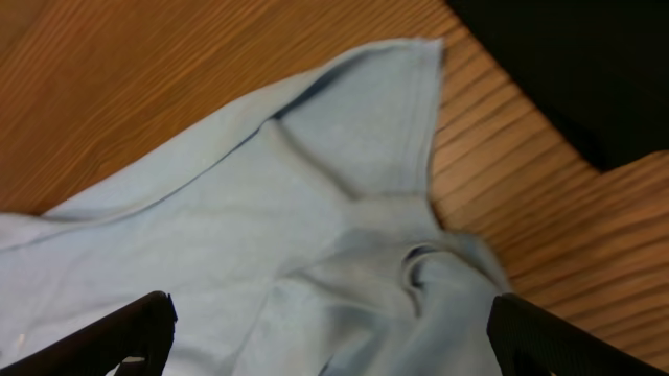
**Question:** Could you tell me how far to the left or right the black garment near 581,50 is from the fingers (centimetres)? Round it.
**Answer:** right by 12

**Question:** wrist camera vertical offset from the gripper axis to the black garment near 581,50
(Unit: centimetres) Round it.
**Answer:** up by 6

**Question:** Is the gripper going to be short of the black garment near 581,50 even after moving 5.2 centimeters in the direction it points?
**Answer:** Yes

